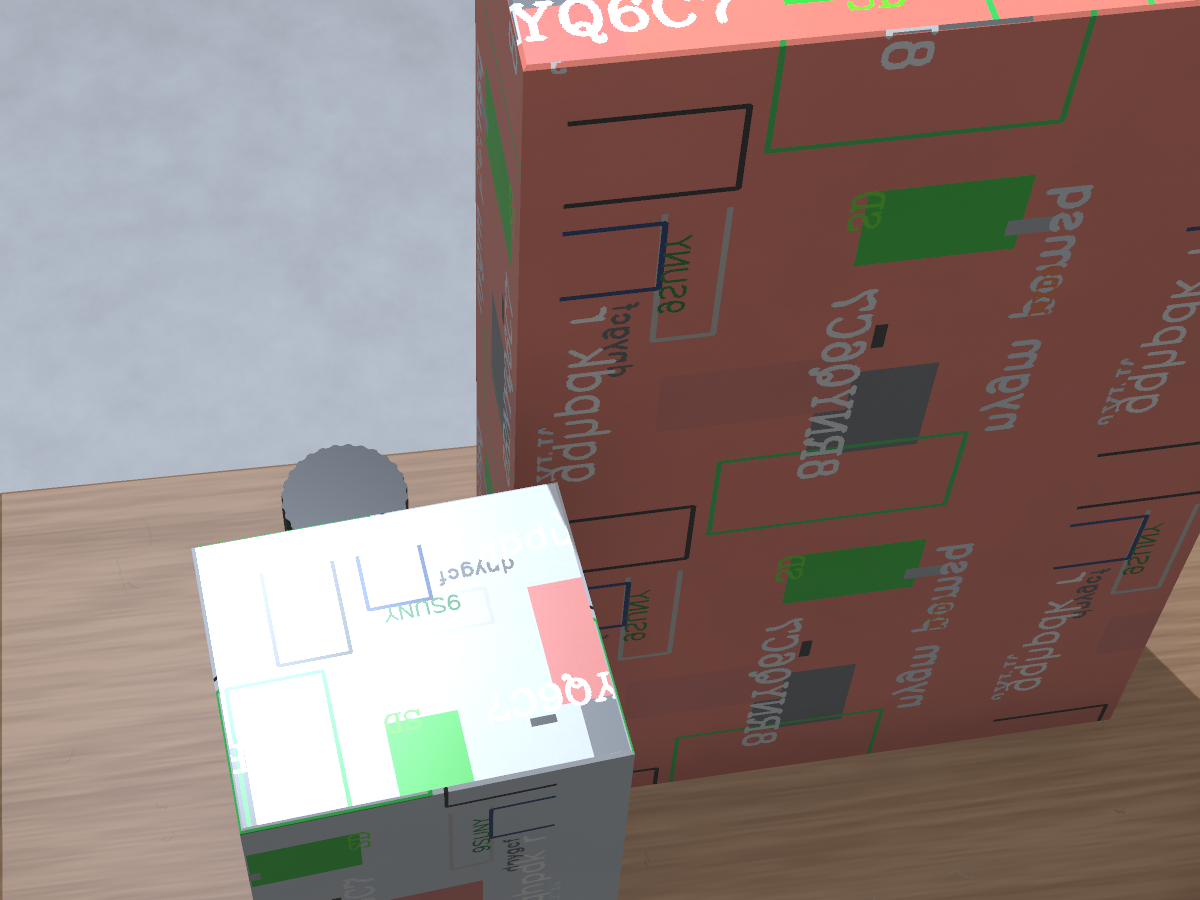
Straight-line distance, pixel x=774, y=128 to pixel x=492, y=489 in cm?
17.1 cm

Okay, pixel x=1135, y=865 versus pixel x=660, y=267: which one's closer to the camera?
Pixel x=660, y=267

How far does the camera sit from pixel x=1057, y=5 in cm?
42.0 cm

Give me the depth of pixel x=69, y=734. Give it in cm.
65.7 cm

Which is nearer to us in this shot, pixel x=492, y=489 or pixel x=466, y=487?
Pixel x=492, y=489

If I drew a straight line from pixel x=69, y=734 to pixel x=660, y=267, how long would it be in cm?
28.8 cm

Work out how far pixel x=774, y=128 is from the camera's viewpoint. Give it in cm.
43.0 cm

